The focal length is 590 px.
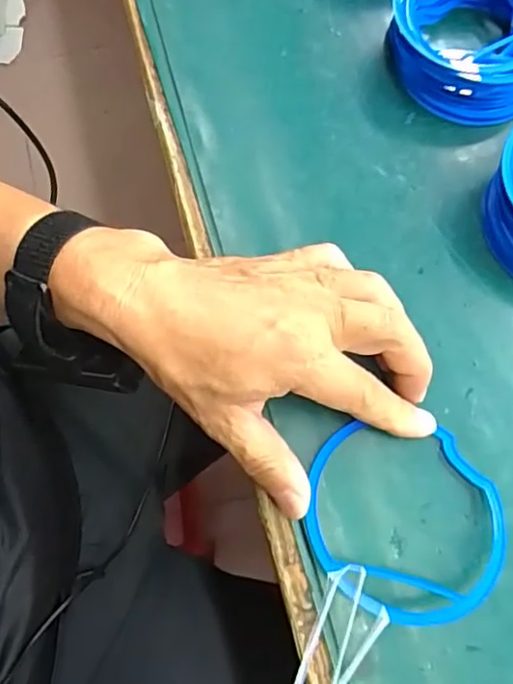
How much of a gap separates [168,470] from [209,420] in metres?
0.260

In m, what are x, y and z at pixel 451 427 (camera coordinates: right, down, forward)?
(0.100, 0.043, 0.320)

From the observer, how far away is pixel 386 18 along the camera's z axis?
0.373 metres

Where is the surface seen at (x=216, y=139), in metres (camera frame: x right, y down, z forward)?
(-0.025, -0.125, 0.354)

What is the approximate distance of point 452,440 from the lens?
1.035ft

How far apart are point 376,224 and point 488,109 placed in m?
0.106

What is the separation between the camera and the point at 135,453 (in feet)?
1.604

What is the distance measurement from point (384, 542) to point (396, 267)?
0.144m

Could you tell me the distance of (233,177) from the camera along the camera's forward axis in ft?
1.140

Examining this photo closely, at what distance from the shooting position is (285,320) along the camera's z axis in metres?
0.271

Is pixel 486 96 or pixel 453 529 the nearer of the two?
pixel 453 529

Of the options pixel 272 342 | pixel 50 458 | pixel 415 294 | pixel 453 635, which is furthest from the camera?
pixel 50 458

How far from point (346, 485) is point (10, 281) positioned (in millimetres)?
195

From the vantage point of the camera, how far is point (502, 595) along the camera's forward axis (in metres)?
0.302

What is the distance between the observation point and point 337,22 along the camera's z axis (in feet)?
1.233

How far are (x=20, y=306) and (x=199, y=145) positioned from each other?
5.76 inches

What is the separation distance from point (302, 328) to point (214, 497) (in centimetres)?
80.1

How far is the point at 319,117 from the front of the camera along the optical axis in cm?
35.9

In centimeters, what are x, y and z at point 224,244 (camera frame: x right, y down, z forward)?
(-1.9, -5.7, 33.8)

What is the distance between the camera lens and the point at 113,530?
1.552ft

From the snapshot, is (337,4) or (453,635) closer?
(453,635)

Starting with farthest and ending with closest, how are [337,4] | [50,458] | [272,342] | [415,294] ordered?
[50,458] → [337,4] → [415,294] → [272,342]

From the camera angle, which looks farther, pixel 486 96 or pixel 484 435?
pixel 486 96
